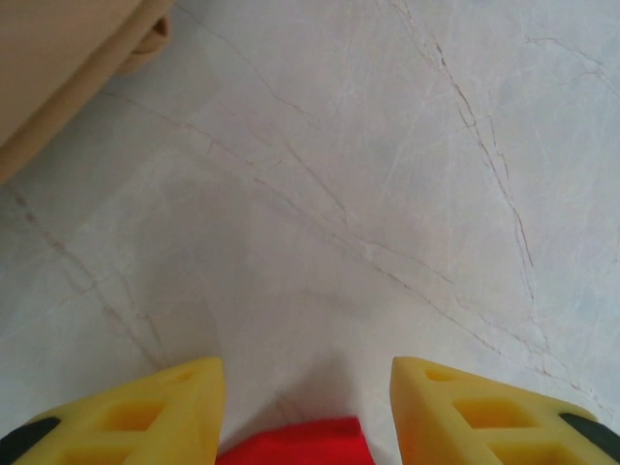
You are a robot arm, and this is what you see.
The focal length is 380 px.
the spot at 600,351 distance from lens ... 0.132 metres.
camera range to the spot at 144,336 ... 0.090 metres.
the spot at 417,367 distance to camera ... 0.082 metres.
